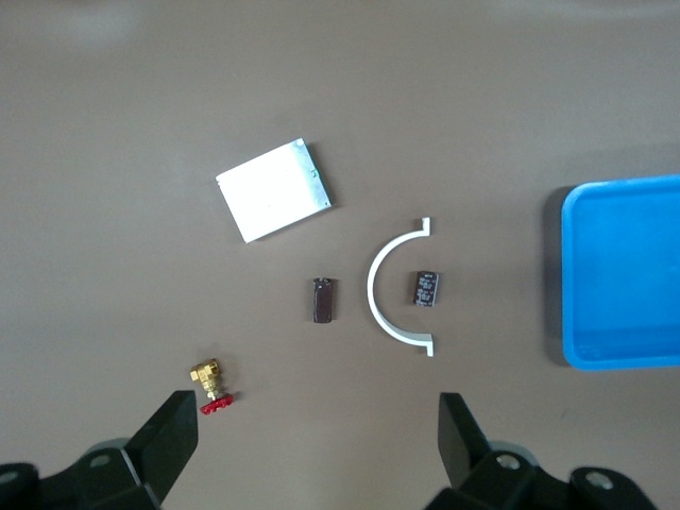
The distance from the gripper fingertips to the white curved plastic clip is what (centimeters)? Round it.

45 centimeters.

